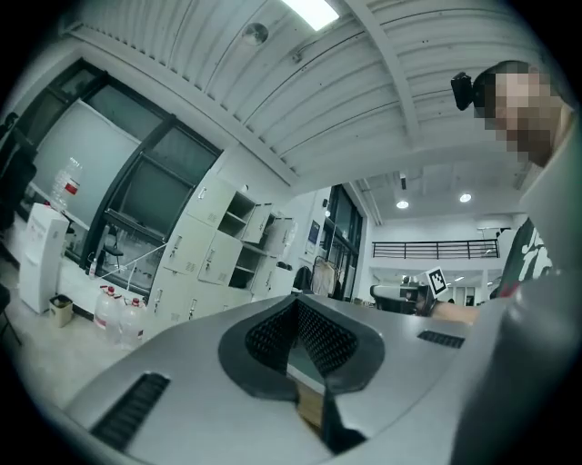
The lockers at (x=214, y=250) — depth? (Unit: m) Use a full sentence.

The lockers at (x=214, y=250) is at a depth of 1.1 metres.

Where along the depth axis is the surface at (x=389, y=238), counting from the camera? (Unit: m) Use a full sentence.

The depth of the surface at (x=389, y=238) is 5.9 metres.

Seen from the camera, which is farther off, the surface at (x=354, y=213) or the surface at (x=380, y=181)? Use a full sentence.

Looking at the surface at (x=354, y=213) and the surface at (x=380, y=181), the one further back is the surface at (x=354, y=213).

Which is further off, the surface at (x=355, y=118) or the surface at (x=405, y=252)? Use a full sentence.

When the surface at (x=355, y=118) and the surface at (x=405, y=252) are compared by camera distance, the farther is the surface at (x=405, y=252).

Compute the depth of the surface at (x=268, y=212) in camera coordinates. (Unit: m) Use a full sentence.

The surface at (x=268, y=212) appears at a camera distance of 1.2 metres.

